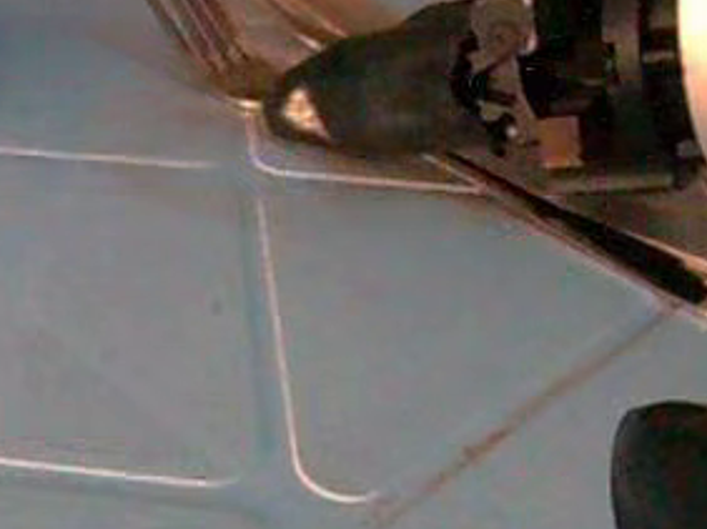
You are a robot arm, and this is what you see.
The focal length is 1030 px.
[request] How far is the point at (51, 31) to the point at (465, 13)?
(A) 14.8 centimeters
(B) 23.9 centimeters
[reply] (A) 14.8 centimeters
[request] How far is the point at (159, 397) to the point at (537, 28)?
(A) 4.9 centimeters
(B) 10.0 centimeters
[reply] (B) 10.0 centimeters
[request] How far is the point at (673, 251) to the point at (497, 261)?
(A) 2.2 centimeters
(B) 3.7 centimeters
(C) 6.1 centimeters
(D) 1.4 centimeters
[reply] (B) 3.7 centimeters
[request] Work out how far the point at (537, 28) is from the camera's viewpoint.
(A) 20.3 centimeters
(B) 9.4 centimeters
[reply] (A) 20.3 centimeters
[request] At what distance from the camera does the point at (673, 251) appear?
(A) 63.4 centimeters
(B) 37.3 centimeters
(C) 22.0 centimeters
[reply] (C) 22.0 centimeters
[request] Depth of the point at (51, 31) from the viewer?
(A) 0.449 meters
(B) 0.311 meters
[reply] (B) 0.311 meters
